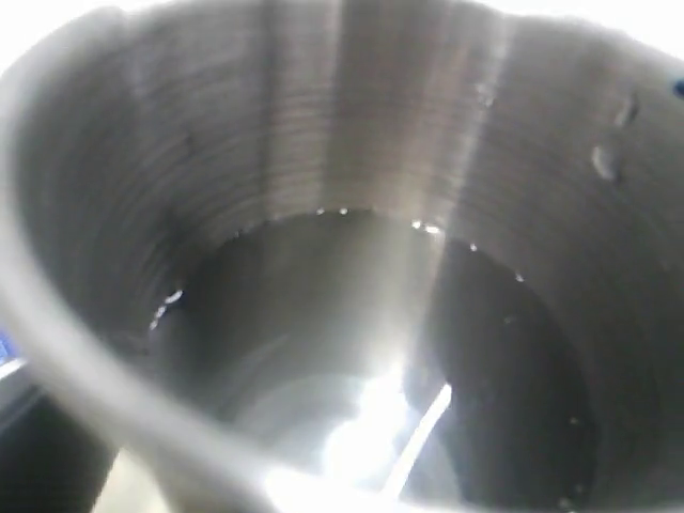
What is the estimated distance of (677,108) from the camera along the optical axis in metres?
0.073
